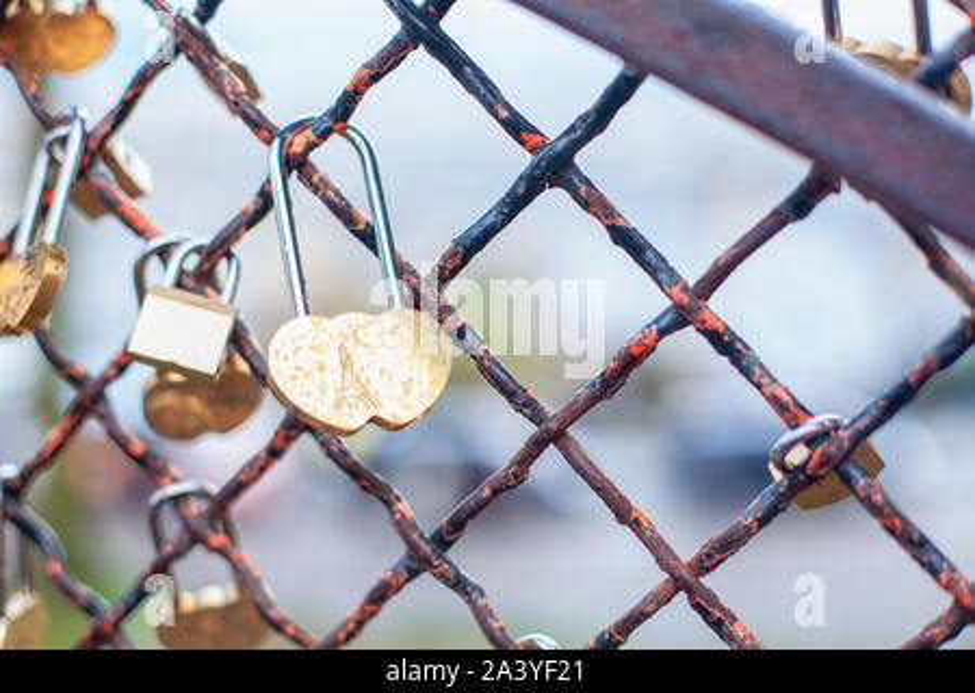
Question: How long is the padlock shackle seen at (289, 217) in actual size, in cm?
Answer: 6.3 centimeters

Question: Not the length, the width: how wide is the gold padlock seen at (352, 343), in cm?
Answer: 4.8 centimeters

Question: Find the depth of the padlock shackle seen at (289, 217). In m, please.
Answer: 0.453 meters

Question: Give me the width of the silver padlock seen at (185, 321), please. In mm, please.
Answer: 30 millimeters

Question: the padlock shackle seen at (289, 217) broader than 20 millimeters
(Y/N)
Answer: Y

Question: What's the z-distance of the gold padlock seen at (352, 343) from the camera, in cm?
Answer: 43.0 centimeters

